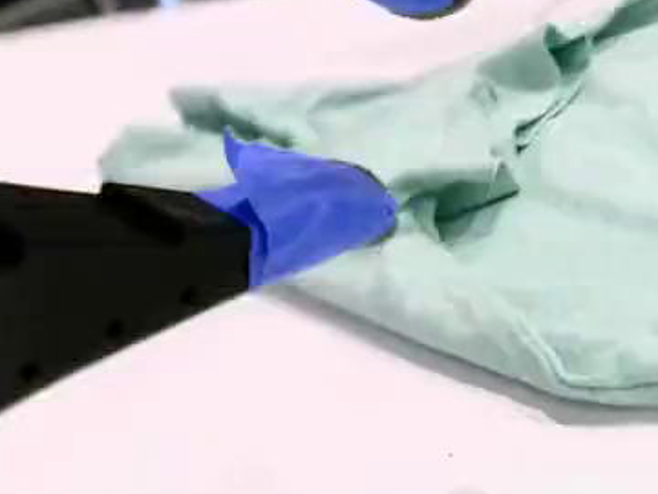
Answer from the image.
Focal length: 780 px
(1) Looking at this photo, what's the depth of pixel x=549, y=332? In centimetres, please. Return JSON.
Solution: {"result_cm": 14.9}
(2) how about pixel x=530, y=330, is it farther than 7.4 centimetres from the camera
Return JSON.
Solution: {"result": true}
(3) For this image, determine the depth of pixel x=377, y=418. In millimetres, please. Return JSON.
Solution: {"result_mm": 160}
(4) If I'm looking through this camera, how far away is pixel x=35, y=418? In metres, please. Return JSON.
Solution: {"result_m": 0.213}
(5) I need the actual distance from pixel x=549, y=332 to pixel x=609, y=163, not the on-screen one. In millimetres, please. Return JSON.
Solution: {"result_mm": 85}
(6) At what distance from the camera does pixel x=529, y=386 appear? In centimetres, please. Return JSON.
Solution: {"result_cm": 15.0}
